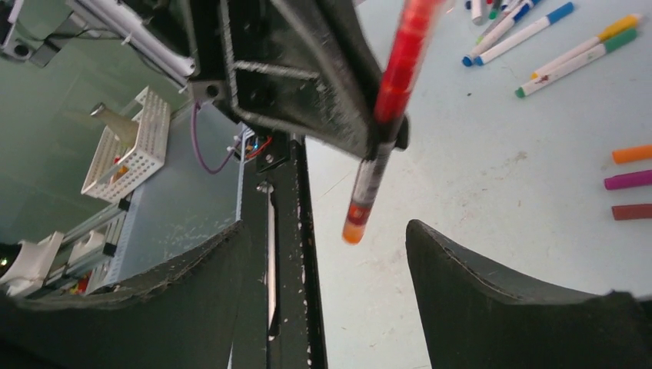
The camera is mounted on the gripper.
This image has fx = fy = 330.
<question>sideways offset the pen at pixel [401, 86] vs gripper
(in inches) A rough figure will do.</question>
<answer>My estimate is 1 in to the right.</answer>
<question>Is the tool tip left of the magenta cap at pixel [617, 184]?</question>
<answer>yes</answer>
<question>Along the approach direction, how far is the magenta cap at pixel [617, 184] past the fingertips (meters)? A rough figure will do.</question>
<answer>Around 0.10 m forward.</answer>
